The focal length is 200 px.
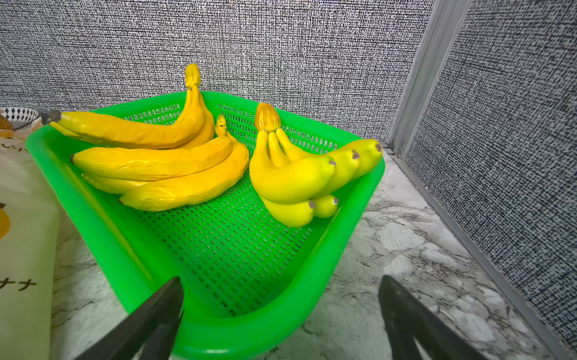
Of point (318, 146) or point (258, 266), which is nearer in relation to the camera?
point (258, 266)

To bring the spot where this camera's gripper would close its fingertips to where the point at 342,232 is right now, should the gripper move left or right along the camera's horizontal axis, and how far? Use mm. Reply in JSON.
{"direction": "right", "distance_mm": 45}

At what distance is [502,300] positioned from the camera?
0.647 ft

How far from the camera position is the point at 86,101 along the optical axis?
1.520 ft

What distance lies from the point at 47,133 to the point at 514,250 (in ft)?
1.947

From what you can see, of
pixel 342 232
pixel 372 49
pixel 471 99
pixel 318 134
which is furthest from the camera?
pixel 372 49

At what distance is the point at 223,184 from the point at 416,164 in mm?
411

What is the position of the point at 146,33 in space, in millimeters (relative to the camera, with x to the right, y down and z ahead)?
(-264, -258, 393)

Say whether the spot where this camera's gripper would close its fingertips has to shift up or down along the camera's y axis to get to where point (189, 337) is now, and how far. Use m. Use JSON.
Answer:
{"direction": "down", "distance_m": 0.019}

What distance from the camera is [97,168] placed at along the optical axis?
0.738 feet

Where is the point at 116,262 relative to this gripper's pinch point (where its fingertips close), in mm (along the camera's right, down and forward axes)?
(-96, -3, 21)

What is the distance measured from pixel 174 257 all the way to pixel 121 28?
1.436 ft

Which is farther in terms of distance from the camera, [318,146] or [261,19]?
[261,19]

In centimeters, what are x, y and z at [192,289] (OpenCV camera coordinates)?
(-8.3, 10.0, 18.9)

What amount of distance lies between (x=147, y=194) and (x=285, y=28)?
1.152 feet

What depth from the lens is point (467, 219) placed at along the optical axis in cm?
32.9

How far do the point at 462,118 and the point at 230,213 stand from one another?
410mm

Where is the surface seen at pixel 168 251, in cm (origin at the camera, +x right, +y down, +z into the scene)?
(-12.2, 7.8, 21.9)

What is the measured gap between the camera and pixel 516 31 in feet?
0.899

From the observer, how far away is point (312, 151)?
11.56 inches

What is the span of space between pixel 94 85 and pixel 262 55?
0.381 metres

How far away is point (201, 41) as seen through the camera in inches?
15.47

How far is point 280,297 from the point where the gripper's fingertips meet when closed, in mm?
21

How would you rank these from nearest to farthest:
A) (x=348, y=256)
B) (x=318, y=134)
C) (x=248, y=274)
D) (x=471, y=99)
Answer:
(x=248, y=274) < (x=348, y=256) < (x=318, y=134) < (x=471, y=99)

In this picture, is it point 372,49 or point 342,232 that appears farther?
point 372,49

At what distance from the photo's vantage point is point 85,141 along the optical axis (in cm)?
25.3

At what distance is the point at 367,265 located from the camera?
22.3 cm
